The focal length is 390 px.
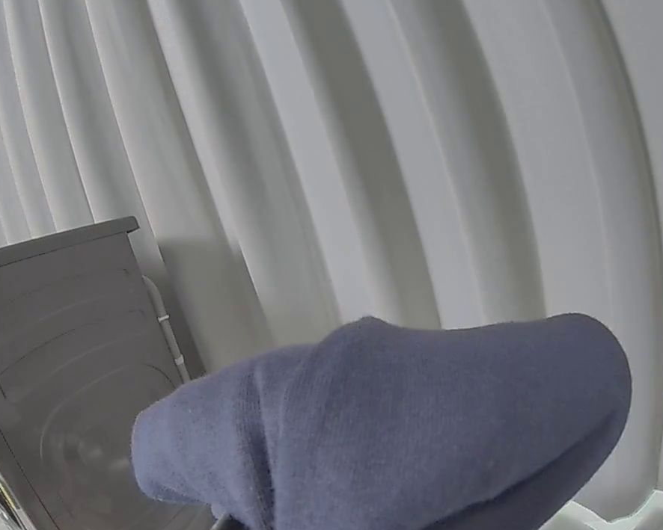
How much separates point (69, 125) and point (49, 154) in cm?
14.2

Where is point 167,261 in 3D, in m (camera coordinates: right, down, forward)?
(-0.362, -0.010, 0.817)

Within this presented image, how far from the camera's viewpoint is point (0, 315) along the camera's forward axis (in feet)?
1.456

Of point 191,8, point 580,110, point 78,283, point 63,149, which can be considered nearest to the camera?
point 580,110

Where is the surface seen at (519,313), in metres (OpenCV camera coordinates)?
(0.306, 0.077, 0.602)

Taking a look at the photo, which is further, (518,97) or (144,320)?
(144,320)

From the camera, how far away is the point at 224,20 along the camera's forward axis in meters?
0.697

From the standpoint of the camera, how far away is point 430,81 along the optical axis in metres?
0.540

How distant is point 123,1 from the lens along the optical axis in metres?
0.742

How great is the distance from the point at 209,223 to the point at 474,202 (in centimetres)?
55.7

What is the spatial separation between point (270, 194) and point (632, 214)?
24.40 inches

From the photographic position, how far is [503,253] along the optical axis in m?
0.584

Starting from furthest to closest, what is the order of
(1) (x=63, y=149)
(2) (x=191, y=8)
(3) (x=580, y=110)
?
(1) (x=63, y=149) > (2) (x=191, y=8) > (3) (x=580, y=110)

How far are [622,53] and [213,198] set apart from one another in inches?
32.06

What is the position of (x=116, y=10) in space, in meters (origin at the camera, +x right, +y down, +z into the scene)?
(-0.495, -0.617, 0.741)

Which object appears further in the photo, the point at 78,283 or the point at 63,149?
the point at 63,149

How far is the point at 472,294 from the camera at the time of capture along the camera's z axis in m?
0.602

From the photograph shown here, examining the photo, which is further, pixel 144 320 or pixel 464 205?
pixel 144 320

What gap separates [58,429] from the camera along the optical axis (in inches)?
18.92

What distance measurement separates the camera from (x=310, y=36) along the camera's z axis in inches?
23.19

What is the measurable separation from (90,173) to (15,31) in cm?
60.7

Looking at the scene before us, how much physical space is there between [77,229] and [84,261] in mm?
57

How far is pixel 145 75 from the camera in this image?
2.542ft
